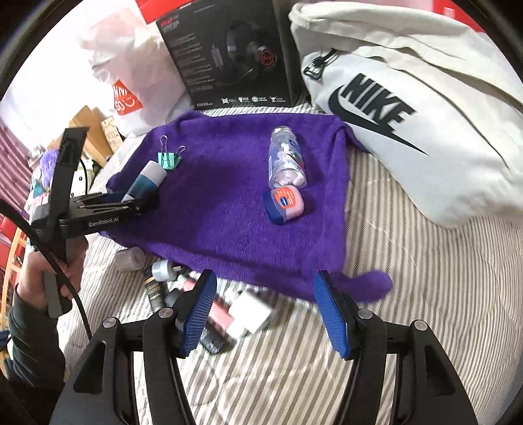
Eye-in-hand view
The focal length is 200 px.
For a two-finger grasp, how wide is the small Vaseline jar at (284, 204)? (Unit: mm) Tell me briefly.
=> Roughly 35 mm.
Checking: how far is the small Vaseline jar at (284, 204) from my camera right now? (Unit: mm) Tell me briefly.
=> Close to 184 mm.
